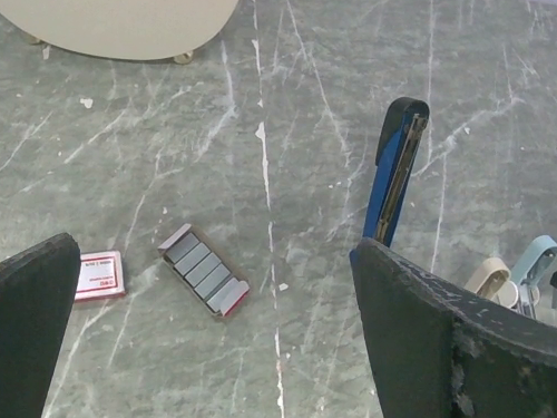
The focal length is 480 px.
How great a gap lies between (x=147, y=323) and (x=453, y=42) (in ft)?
1.765

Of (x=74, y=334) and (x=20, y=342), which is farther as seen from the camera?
(x=74, y=334)

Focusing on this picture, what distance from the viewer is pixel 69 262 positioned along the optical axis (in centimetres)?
13.6

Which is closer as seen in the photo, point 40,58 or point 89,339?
point 89,339

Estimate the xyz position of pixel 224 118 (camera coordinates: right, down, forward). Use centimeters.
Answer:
(-5.7, -9.5, 49.9)

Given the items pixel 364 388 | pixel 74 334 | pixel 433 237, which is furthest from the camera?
pixel 433 237

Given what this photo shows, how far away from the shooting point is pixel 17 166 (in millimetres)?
410

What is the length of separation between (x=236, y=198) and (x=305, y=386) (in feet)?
0.588

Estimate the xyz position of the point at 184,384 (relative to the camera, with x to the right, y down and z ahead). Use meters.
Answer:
(-0.076, 0.141, 0.387)

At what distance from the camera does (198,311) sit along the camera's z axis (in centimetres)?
41.4

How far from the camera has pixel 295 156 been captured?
0.507 m

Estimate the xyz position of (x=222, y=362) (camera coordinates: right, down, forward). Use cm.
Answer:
(-4.8, 12.8, 40.4)

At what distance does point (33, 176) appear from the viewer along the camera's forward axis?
16.20 inches

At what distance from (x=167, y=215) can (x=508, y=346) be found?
390 mm

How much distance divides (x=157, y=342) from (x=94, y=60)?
0.955ft

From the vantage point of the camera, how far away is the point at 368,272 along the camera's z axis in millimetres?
136

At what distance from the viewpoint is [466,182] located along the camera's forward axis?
1.859ft

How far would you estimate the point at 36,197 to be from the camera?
405 millimetres

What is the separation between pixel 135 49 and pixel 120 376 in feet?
0.998

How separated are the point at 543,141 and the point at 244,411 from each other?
1.641ft

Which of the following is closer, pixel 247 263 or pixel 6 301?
pixel 6 301

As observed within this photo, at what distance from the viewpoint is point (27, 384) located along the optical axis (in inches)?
4.29

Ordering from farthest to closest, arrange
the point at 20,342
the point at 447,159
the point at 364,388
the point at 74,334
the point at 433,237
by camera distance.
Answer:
the point at 447,159, the point at 433,237, the point at 364,388, the point at 74,334, the point at 20,342
